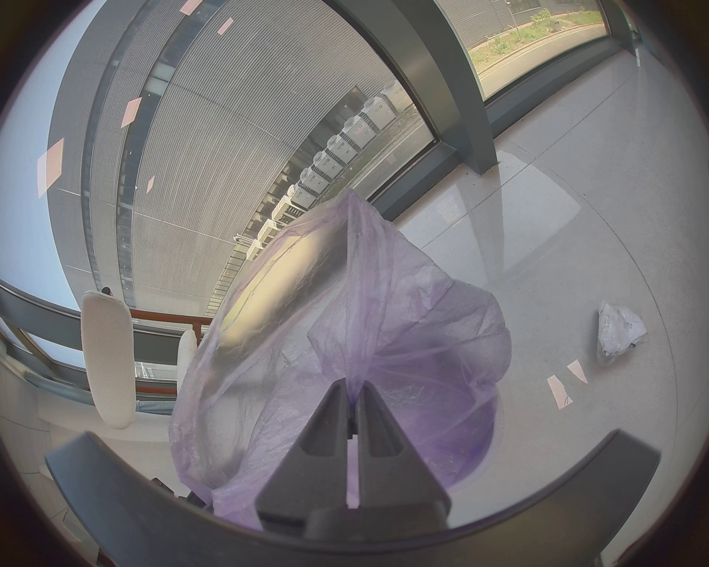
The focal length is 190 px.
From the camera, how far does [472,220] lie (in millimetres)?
397

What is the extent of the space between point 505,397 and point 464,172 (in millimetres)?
537

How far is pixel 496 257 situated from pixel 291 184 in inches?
21.06

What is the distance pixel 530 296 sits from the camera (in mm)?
293

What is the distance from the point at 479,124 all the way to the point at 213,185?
0.628m

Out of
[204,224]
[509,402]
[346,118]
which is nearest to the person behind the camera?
[509,402]

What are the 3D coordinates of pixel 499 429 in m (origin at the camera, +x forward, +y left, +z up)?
(0.267, -0.293, -0.291)

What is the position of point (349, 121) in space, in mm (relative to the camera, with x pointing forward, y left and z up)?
(370, 11, 384)

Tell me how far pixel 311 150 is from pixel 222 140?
0.213 metres

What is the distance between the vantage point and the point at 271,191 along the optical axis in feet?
1.538

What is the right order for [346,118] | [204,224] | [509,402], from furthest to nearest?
[204,224], [346,118], [509,402]

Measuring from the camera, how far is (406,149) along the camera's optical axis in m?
0.453

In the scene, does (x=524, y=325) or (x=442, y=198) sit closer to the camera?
(x=524, y=325)

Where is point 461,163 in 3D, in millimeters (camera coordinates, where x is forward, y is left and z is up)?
(423, -289, 326)

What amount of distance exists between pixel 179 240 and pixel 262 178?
0.349m

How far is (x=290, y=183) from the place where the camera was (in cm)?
46.8

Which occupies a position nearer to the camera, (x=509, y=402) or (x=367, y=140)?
(x=509, y=402)

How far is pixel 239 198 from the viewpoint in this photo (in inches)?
17.79

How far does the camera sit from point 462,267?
0.398 meters

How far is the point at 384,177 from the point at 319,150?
200 mm

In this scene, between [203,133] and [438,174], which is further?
[438,174]

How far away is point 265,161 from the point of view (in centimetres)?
39.9

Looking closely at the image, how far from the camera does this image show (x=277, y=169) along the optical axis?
42.6 centimetres
